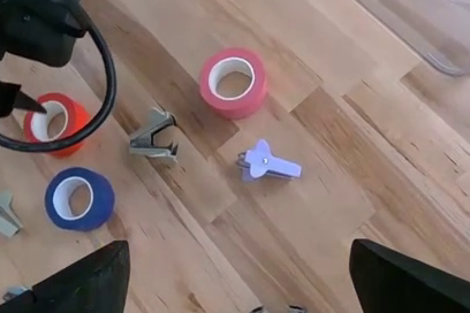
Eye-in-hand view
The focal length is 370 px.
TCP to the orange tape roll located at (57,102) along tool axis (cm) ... 29.3
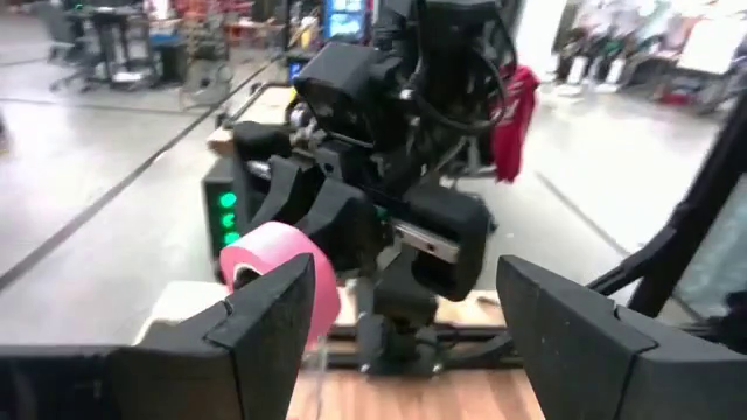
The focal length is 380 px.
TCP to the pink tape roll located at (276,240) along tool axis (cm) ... 7.0
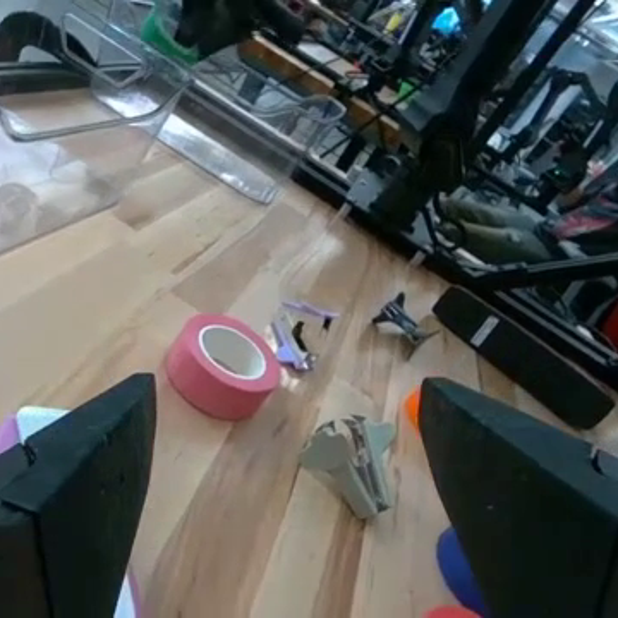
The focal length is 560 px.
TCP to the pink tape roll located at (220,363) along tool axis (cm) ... 19.6
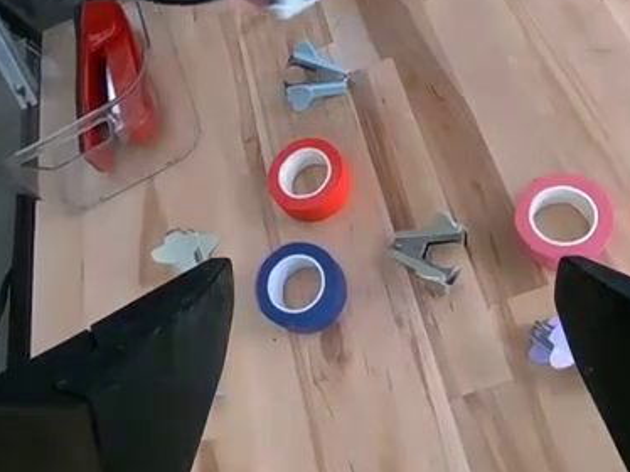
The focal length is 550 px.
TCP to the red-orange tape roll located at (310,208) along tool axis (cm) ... 28.5
